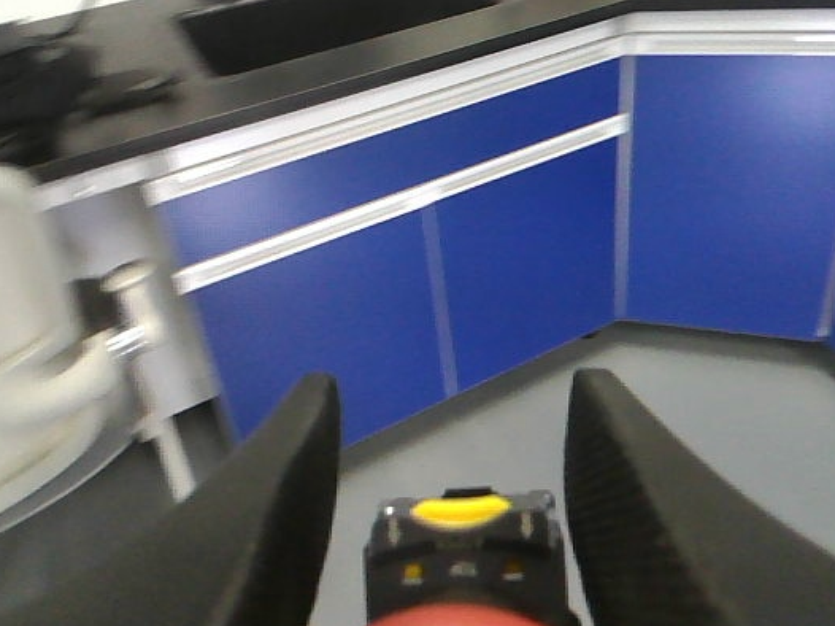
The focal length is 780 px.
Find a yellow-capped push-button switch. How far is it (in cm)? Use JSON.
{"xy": [462, 510], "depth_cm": 11.5}
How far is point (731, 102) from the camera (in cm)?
132.1
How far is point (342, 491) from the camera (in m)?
1.455
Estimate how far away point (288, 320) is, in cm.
125.0
